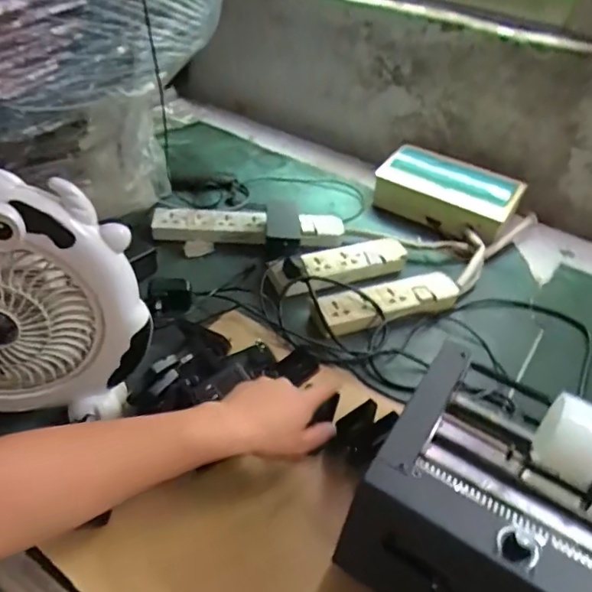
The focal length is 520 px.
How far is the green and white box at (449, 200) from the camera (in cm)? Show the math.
Edge pixels: (375, 170), (512, 216)
Actual size: about 27.3 cm
Apparent size = sqrt((512 - 375)^2 + (216 - 170)^2) = 145 px
Depth = focal length * actual size / apparent size = 520 * 27.3 / 145 = 97.9 cm
